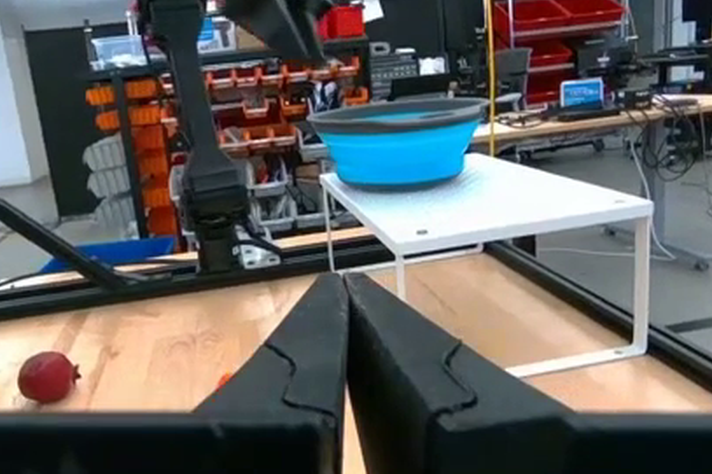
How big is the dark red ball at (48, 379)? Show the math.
Real size ≈ 5.0 cm
Edge pixels: (27, 358), (66, 396)
Apparent size = √((66 − 27)² + (396 − 358)²) = 54 px
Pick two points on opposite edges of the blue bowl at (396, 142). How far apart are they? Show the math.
Real size ≈ 14.6 cm
Edge pixels: (328, 151), (471, 138)
Apparent size = √((471 − 328)² + (151 − 138)²) = 144 px
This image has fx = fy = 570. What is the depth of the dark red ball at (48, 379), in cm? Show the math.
Distance from the camera = focal length × real size ÷ apparent size = 570 × 5.0 ÷ 54 = 52.8 cm
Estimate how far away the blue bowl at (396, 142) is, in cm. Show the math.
Distance from the camera = focal length × real size ÷ apparent size = 570 × 14.6 ÷ 144 = 57.8 cm
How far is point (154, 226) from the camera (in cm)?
274.3
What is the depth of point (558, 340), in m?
0.527
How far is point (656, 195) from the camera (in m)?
2.838
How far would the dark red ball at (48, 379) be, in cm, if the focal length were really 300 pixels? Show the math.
Distance from the camera = focal length × real size ÷ apparent size = 300 × 5.0 ÷ 54 = 27.8 cm
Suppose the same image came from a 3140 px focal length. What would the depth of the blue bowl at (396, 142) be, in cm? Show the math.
Distance from the camera = focal length × real size ÷ apparent size = 3140 × 14.6 ÷ 144 = 318.4 cm
